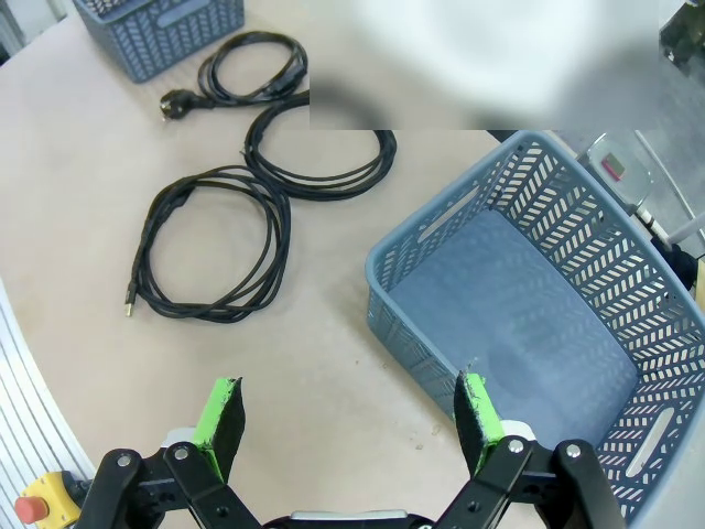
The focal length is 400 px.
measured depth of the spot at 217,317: 36.3 cm
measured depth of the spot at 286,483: 32.3 cm
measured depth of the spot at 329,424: 34.5 cm
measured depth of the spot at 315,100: 46.5 cm
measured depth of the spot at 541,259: 41.4 cm
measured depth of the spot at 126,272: 37.8 cm
